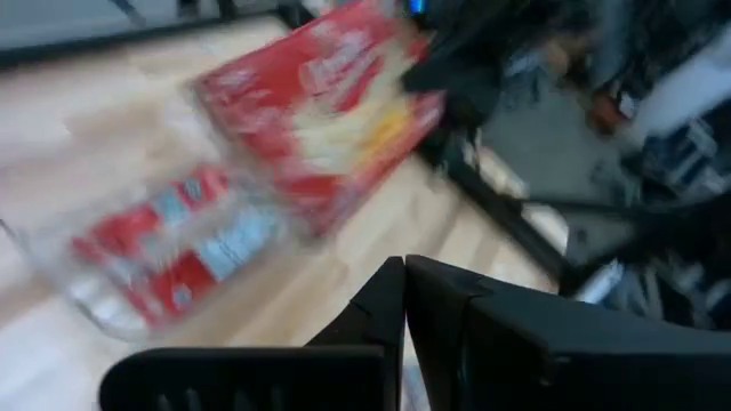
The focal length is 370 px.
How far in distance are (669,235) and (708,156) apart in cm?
312.6

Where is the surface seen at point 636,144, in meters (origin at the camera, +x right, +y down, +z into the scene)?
(2.474, -0.595, 3.378)

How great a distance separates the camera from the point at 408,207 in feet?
1.949

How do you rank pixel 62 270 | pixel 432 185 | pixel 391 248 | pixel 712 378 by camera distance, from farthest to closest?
pixel 432 185 > pixel 391 248 > pixel 62 270 > pixel 712 378

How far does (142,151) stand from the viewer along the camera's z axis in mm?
416

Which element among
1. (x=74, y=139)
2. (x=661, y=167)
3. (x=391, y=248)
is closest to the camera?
(x=74, y=139)

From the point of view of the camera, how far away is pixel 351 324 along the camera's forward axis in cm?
6.6

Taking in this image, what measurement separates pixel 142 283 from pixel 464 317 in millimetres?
355

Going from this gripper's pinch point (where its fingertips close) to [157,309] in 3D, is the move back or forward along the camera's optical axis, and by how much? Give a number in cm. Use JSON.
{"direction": "forward", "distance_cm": 22.4}

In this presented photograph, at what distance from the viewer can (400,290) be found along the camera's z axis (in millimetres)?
82

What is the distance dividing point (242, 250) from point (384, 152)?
230mm

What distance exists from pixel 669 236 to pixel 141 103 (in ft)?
2.566

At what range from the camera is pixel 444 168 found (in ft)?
2.235

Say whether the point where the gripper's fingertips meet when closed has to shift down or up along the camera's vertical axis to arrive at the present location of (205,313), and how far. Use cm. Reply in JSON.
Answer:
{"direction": "down", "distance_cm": 8.2}

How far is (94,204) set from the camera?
1.175 ft

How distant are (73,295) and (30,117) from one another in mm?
201

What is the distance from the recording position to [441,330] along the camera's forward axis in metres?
0.065

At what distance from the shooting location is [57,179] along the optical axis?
35.5 centimetres

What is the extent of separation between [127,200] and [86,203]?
0.034 metres

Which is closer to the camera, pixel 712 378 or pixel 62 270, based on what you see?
pixel 712 378

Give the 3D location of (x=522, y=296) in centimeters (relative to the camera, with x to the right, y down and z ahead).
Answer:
(2.7, 1.5, 6.5)

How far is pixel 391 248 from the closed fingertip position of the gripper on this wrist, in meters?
0.420

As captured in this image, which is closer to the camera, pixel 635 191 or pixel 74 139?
pixel 74 139

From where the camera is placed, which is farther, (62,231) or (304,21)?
(304,21)

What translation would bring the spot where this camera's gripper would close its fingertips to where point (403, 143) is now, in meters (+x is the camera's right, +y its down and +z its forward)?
(0.016, -0.068, 0.165)

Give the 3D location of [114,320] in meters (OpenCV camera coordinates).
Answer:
(-0.218, 0.096, 0.315)

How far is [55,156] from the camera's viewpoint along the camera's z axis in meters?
0.365
